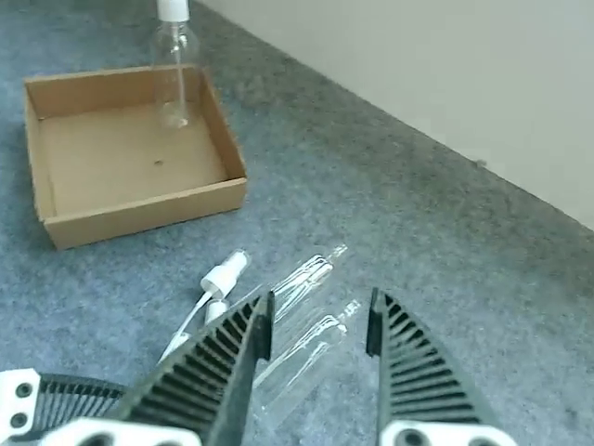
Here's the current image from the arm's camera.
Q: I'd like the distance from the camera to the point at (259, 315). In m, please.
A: Somewhere near 0.116 m.
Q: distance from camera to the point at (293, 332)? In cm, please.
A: Estimated at 33.2 cm.
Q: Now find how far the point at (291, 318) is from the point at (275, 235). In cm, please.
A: Best guess: 7.7 cm.
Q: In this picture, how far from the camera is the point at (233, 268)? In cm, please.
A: Approximately 33.1 cm.
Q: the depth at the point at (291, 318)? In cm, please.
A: 33.8 cm, roughly.
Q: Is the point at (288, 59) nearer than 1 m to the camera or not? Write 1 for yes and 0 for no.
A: 1
